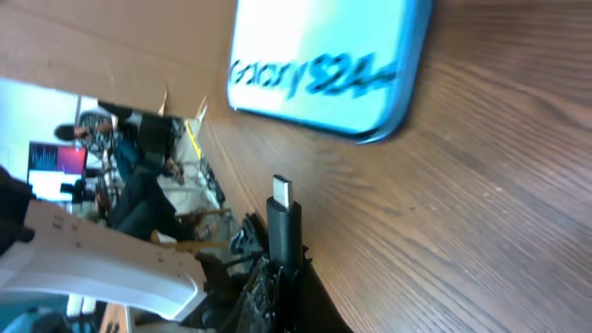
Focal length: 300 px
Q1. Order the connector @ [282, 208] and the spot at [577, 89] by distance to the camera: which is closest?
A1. The connector @ [282, 208]

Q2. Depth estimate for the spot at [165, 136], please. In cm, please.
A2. 300.6 centimeters

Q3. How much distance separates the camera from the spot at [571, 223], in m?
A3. 0.222 meters

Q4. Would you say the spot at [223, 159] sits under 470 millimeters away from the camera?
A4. No

